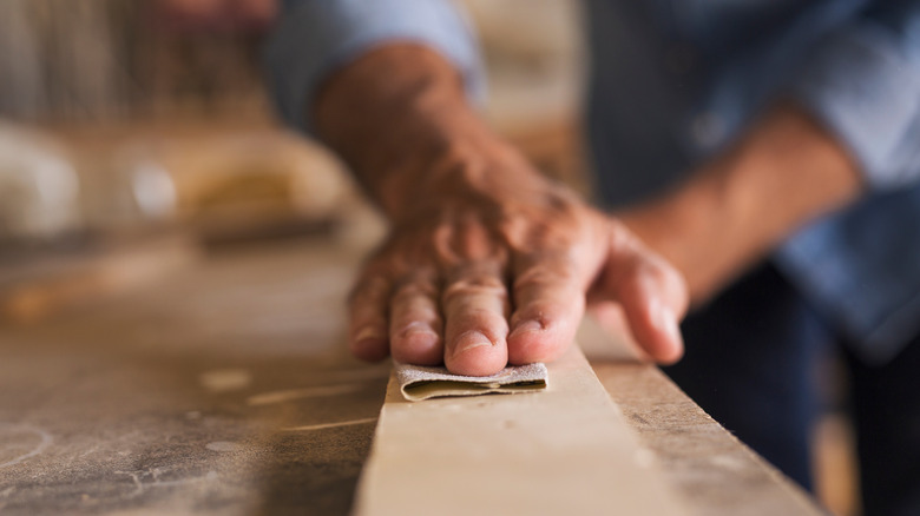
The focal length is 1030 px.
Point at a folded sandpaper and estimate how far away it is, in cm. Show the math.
Position in the image: (467, 384)
Edge pixels: (399, 383), (546, 379)
Size in pixels = sqrt((546 - 399)^2 + (383 - 379)^2) = 147 px
Actual size ≈ 5.2 cm
Depth = focal length * actual size / size in pixels = 1030 * 5.2 / 147 = 36.4 cm
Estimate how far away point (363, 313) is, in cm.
42.5
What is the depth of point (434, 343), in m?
0.386
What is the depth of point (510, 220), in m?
0.451
